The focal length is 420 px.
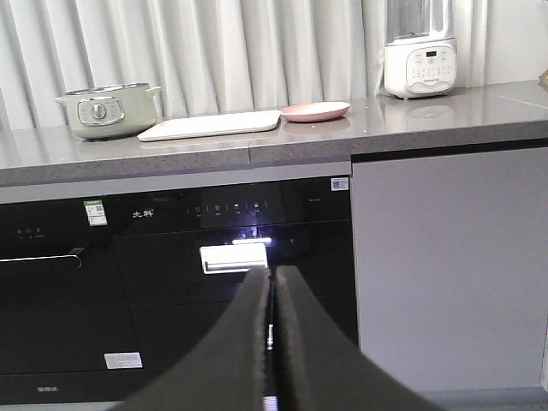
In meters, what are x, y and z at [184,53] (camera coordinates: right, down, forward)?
(-0.318, -0.501, 1.530)

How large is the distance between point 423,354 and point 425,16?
993 millimetres

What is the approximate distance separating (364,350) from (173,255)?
0.56 metres

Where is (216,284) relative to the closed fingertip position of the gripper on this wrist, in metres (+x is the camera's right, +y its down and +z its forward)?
(-0.147, 0.207, 0.971)

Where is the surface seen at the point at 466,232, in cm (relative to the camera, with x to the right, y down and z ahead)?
(45.0, 9.3, 99.7)

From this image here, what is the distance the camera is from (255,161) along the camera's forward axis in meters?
0.96

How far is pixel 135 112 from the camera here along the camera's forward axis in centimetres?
121.4

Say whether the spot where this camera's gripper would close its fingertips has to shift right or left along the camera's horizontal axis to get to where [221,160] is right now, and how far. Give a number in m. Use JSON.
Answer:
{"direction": "left", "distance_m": 0.118}

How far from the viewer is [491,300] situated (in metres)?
1.06

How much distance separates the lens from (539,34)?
141.5cm

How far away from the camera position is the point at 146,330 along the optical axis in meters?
1.15

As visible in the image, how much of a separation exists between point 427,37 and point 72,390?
1.48 metres

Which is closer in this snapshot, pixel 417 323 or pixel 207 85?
pixel 417 323

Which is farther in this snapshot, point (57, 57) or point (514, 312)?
point (57, 57)

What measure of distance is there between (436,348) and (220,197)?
686 mm

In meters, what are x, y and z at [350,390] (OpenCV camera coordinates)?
(0.011, 0.029, 0.063)

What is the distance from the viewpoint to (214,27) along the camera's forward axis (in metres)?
1.49

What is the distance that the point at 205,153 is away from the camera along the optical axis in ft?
3.14

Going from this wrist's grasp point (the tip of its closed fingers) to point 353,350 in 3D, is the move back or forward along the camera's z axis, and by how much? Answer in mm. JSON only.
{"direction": "back", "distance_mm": 43}

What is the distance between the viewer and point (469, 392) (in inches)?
45.77

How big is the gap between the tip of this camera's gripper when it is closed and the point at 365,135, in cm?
85.0

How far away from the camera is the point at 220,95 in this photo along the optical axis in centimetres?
157.0

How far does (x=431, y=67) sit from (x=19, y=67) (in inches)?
57.50

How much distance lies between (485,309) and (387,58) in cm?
80.9

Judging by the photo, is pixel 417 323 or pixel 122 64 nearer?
pixel 417 323

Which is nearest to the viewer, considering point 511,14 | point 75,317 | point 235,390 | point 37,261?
point 235,390

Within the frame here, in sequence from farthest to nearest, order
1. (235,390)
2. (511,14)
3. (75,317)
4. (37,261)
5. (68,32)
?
1. (68,32)
2. (511,14)
3. (75,317)
4. (37,261)
5. (235,390)
